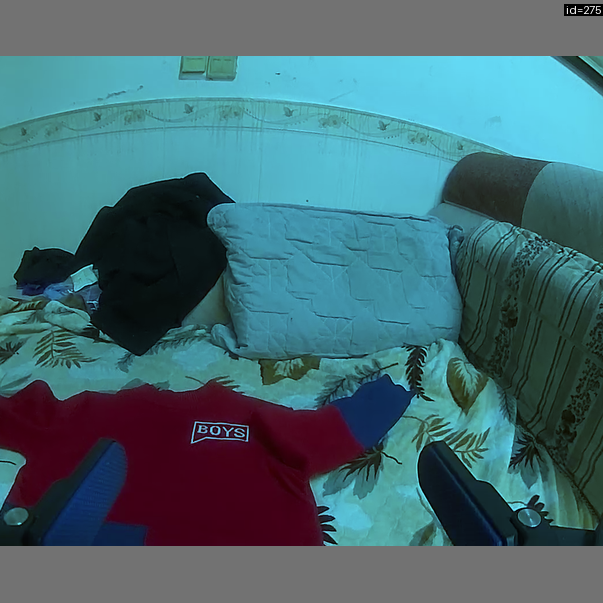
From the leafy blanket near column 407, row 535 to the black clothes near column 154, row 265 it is 72.2 cm.
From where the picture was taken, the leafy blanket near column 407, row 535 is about 35.5 cm away.
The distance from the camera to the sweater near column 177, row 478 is 39.5 cm.
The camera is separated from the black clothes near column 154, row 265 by 75.5 cm.
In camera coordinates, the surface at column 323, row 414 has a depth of 53.2 cm.
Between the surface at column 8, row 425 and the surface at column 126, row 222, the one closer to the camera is the surface at column 8, row 425.
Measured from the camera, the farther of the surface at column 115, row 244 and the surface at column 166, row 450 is the surface at column 115, row 244.
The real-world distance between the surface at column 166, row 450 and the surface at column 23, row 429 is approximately 22.5 cm.
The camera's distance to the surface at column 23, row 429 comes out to 36.8 cm.
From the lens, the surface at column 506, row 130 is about 106.0 cm away.
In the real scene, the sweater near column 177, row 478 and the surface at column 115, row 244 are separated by 63.4 cm, point to point.
